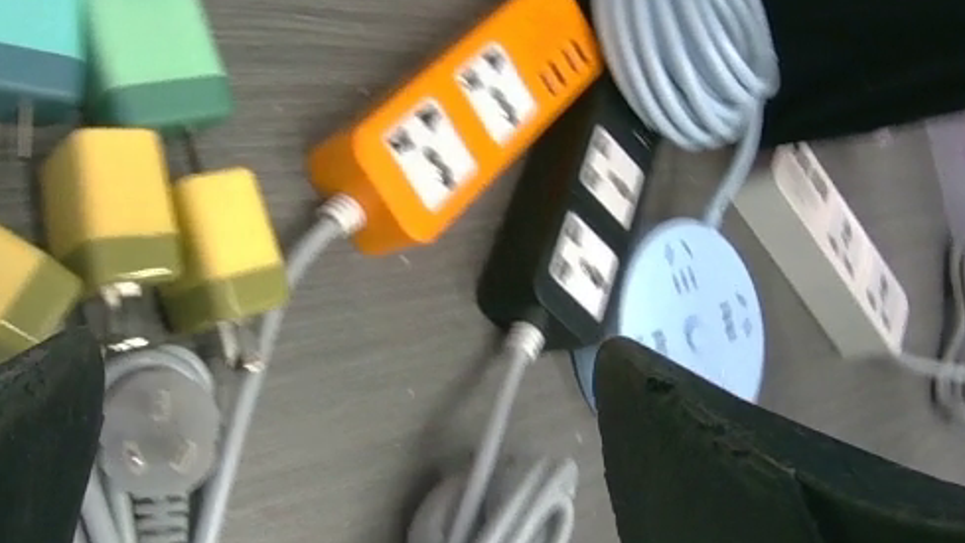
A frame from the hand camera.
> Suppose each object is pasted where the other one was. Is the orange power strip located at column 413, row 160 now to the right or left of the black power strip located at column 559, row 253?
Right
> Which one, the black power strip located at column 559, row 253 or the orange power strip located at column 413, row 160, is not the rightmost of the two?
The orange power strip
